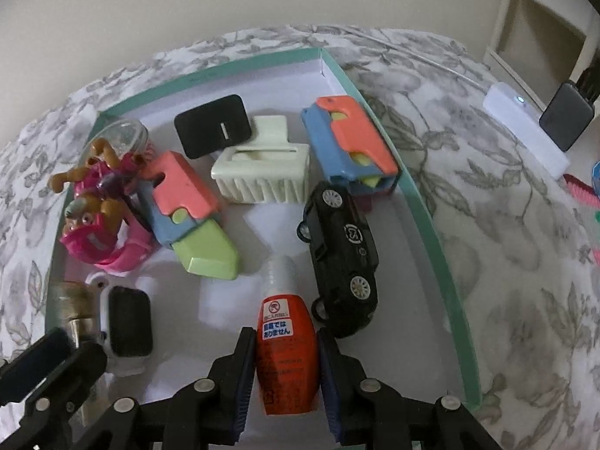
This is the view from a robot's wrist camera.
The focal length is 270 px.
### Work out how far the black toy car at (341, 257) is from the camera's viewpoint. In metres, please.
0.111 metres

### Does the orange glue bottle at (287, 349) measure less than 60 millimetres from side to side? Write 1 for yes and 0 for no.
1

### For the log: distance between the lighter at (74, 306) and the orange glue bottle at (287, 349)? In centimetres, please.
10.4 centimetres

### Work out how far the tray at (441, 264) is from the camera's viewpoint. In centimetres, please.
11.1 centimetres

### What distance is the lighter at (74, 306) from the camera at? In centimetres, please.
10.0 centimetres

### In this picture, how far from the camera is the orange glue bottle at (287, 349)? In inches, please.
4.0 inches

